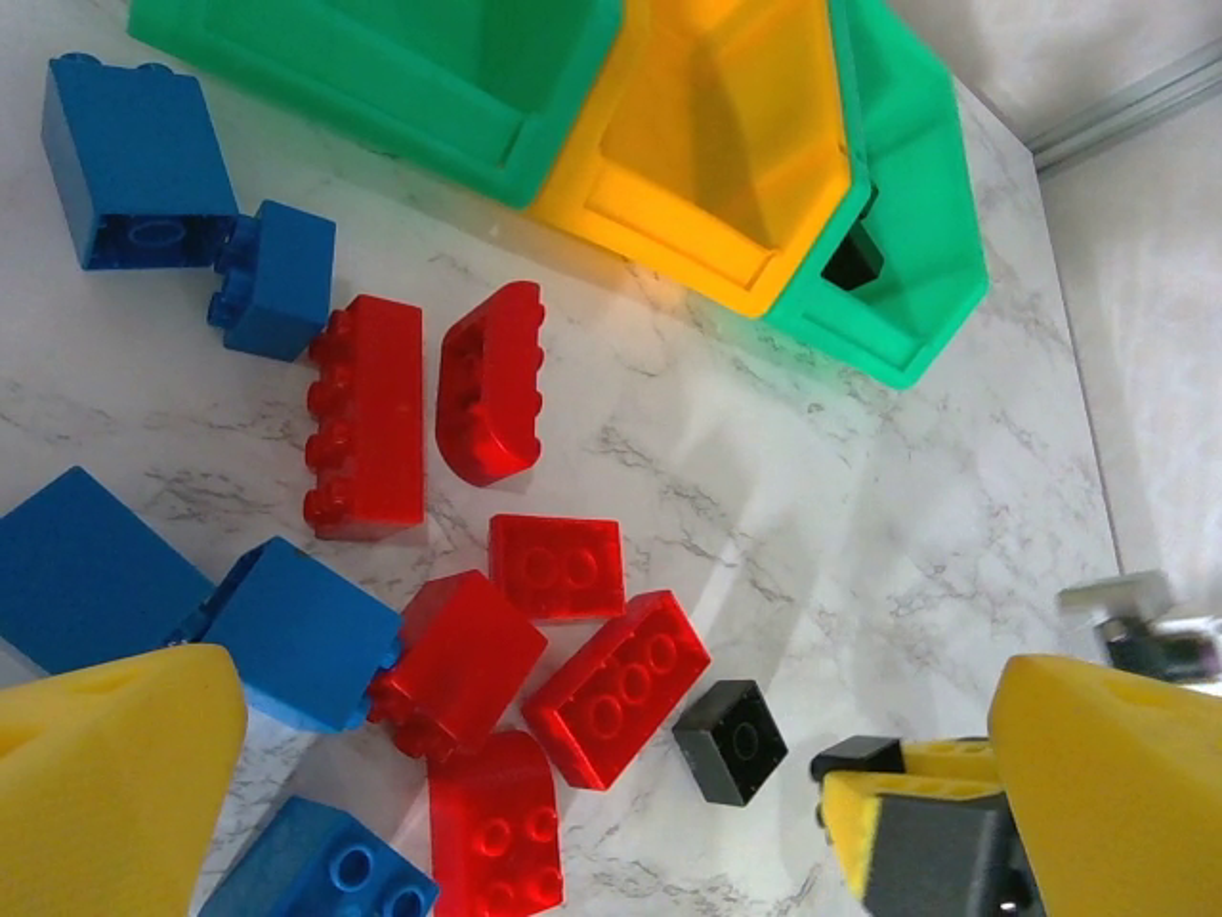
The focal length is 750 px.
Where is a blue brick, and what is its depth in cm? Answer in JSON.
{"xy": [128, 142], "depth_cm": 17.6}
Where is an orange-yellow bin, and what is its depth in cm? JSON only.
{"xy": [701, 167], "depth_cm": 36.5}
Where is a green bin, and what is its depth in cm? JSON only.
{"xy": [461, 86], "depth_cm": 22.8}
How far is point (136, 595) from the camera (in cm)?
15.5
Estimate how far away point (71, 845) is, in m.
0.07
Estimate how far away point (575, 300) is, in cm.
30.1
